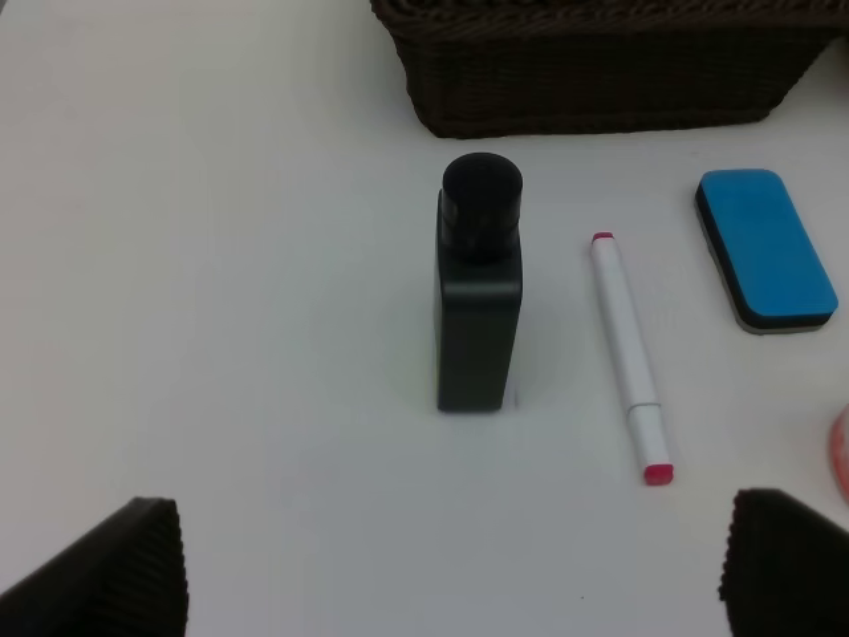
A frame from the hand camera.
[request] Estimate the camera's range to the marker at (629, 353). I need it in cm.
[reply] around 42.2 cm
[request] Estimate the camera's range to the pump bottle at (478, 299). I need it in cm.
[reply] around 33.2 cm
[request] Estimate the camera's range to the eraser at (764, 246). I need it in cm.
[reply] around 46.2 cm
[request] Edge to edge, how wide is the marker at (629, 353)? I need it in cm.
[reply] around 1.7 cm
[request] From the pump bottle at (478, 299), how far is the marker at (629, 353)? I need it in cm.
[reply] around 12.6 cm
